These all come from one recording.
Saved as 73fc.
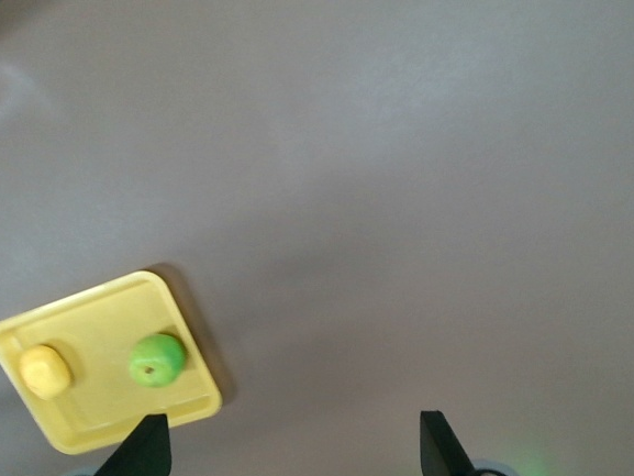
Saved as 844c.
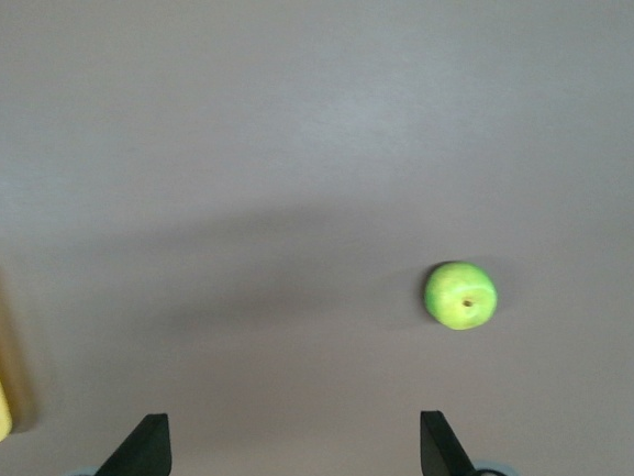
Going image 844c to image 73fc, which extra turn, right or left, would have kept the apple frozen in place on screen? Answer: left
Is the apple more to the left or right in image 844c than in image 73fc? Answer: right
